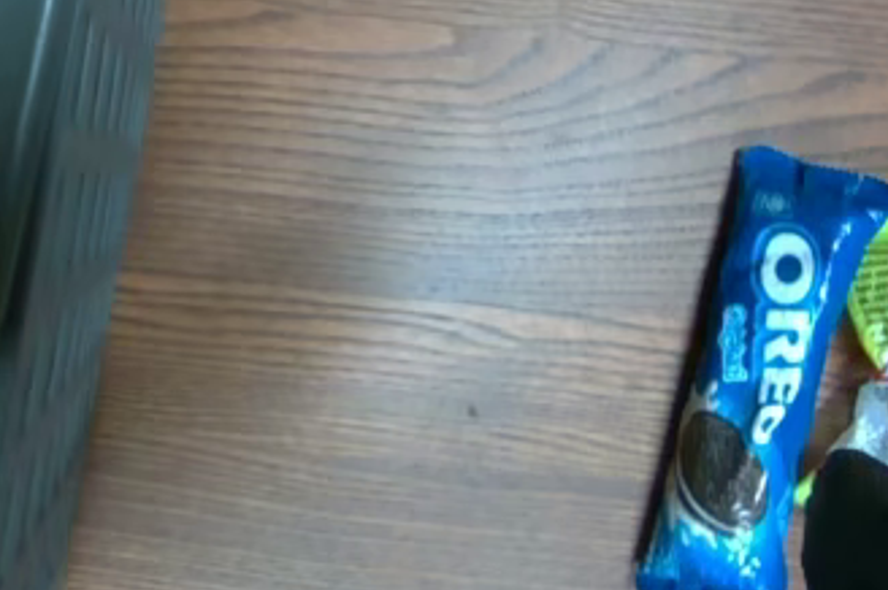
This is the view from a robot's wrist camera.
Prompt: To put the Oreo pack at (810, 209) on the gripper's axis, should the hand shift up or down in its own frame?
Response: down

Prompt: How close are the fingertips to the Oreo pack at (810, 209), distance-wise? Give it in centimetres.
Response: 33.6 cm

